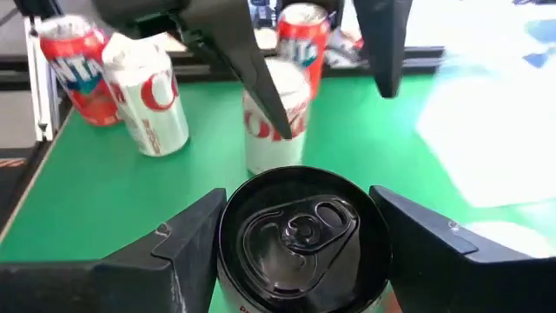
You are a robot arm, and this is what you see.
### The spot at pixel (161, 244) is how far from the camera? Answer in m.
It's roughly 0.065 m from the lens.

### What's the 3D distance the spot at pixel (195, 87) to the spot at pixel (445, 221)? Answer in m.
It comes to 0.447 m.

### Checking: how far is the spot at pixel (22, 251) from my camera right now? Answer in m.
0.266 m or so.

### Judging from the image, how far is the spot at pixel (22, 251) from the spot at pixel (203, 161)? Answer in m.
Just about 0.194 m.

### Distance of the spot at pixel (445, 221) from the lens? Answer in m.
Roughly 0.076 m.

